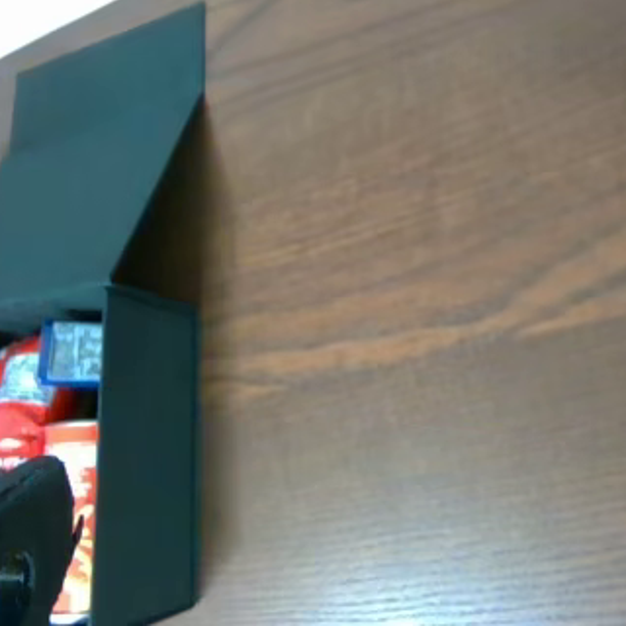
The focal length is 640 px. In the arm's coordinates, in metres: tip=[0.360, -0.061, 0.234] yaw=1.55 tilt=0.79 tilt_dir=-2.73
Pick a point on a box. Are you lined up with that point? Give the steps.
Box: pixel (18, 270)
Spot straight below the gripper: (567, 467)
Offset right in the picture ≈ -0.312 m
Offset up in the picture ≈ 0.114 m
Picture right, in the arm's axes = (cos(yaw), sin(yaw)) = (cos(1.55), sin(1.55)) = (0.021, 1.000)
Picture up, in the arm's axes = (-sin(yaw), cos(yaw)) = (-1.000, 0.021)
Move = offset right * picture right + offset up * picture up = -0.312 * (0.021, 1.000) + 0.114 * (-1.000, 0.021) = (-0.121, -0.310) m
Target = tip + move = (0.360, -0.061) + (-0.121, -0.310) = (0.239, -0.371) m
Distance to move = sqrt((-0.121)^2 + (-0.310)^2) = 0.333 m
Lined up (within 0.02 m)? 0.333 >= 0.02, so no
